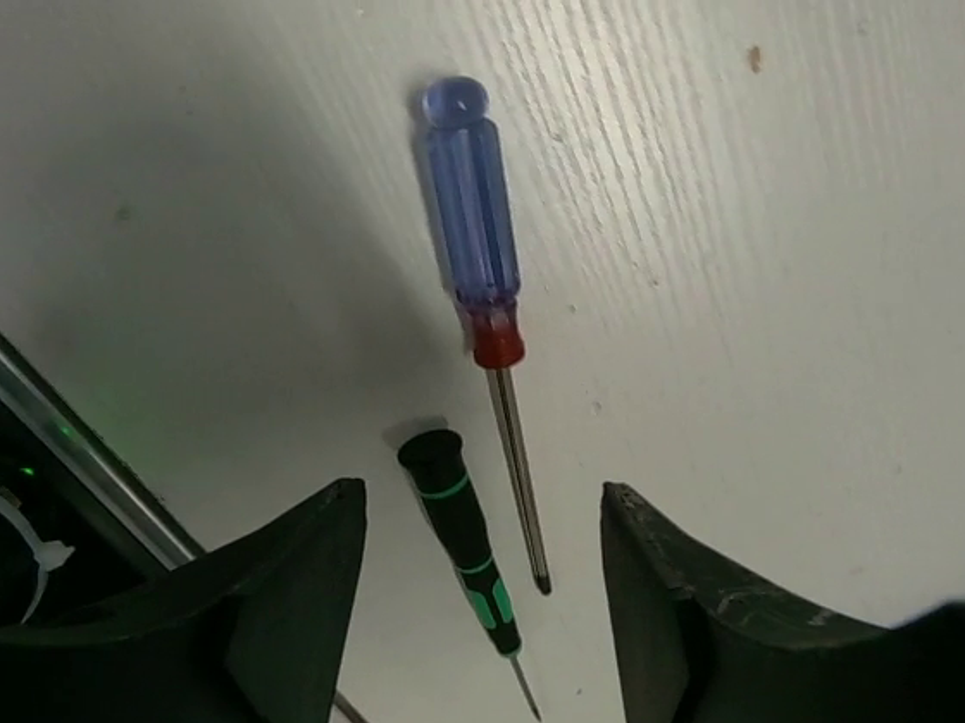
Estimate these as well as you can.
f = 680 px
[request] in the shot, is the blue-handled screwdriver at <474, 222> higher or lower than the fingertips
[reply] higher
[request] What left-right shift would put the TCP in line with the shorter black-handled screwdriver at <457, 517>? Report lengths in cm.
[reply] left by 0.9
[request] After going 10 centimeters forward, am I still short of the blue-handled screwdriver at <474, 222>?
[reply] no
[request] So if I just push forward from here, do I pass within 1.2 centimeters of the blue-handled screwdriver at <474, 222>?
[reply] no
